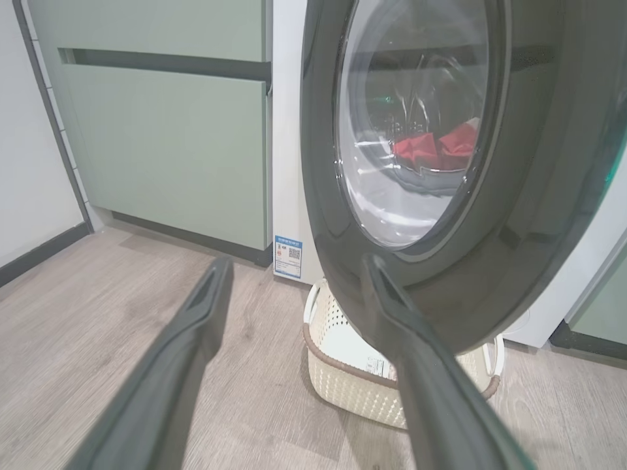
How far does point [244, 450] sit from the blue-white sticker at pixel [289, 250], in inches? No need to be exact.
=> About 17 inches.
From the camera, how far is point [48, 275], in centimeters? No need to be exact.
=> About 84 centimeters.
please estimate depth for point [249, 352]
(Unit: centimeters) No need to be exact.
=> About 68 centimeters.
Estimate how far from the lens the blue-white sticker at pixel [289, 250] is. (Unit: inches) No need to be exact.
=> About 31 inches.
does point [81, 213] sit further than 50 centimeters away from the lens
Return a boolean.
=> True
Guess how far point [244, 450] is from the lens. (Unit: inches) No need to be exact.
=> About 20 inches.
